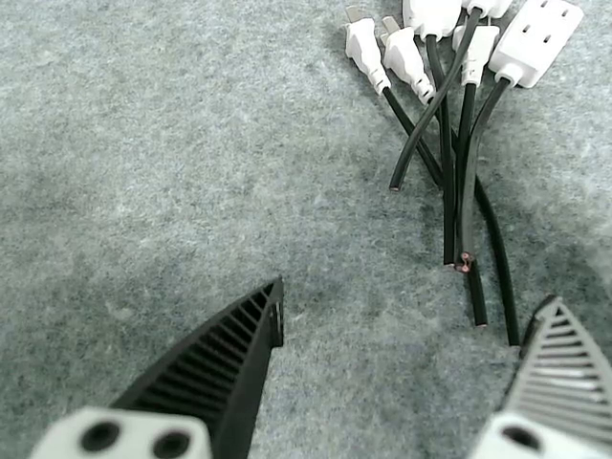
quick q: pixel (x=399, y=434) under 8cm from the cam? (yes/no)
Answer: no
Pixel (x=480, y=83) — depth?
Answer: about 23.2cm
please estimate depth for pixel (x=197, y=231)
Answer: about 20.3cm
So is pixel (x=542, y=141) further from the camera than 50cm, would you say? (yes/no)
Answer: no
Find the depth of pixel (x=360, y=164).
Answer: about 21.6cm
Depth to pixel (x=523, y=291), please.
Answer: about 19.1cm
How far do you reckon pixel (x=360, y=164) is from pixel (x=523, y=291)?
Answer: about 9.4cm
